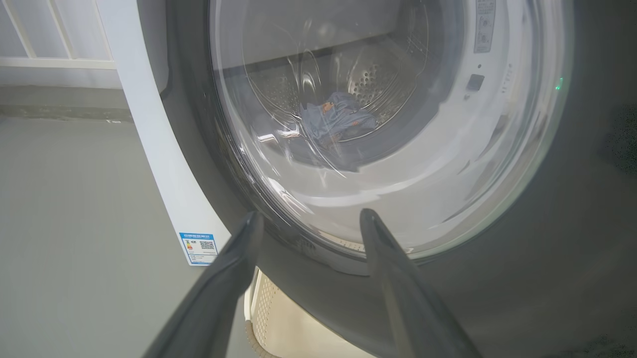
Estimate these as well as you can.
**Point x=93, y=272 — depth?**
It's 0.514 m away.

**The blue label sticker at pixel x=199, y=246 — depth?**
It's 0.504 m away.

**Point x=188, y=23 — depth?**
It's 0.257 m away.

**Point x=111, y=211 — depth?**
It's 0.656 m away.

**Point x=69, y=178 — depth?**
It's 0.724 m away.

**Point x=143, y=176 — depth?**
It's 0.766 m away.

